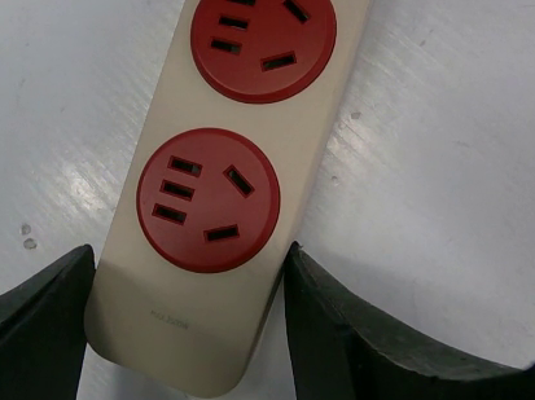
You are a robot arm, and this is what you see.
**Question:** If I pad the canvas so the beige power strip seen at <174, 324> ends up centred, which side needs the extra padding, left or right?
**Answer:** left

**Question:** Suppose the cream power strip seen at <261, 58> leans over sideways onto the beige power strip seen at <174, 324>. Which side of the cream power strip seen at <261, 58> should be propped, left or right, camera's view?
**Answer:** left

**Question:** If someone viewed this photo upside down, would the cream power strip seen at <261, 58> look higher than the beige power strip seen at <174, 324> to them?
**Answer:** no

